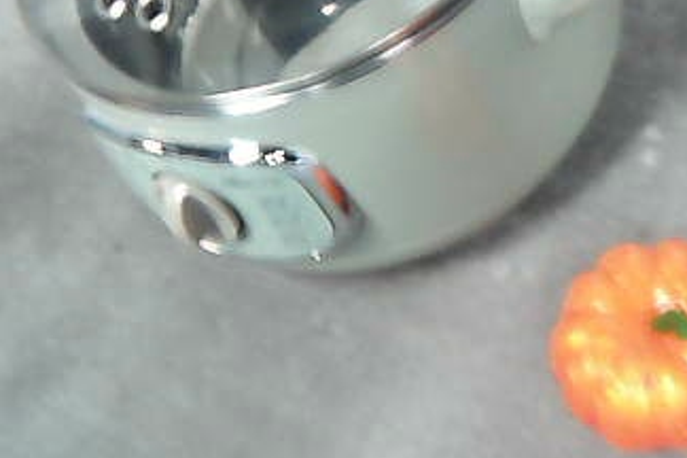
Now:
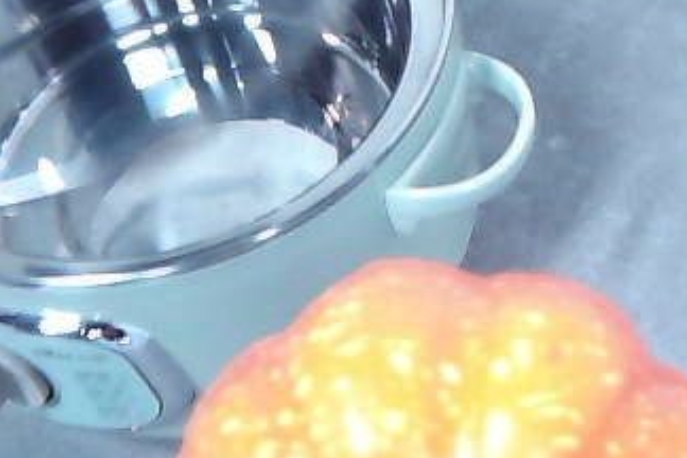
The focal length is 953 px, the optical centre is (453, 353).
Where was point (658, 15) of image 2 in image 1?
out of view
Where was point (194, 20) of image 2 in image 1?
out of view
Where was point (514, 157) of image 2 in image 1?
out of view
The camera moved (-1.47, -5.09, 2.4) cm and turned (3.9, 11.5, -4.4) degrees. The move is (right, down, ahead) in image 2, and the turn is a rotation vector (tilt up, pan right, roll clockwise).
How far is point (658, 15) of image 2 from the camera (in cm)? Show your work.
Match in image 1: out of view, so can't triangulate
Depth ≈ 53.9 cm
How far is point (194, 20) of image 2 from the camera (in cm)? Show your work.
Match in image 1: out of view, so can't triangulate
Depth ≈ 46.2 cm
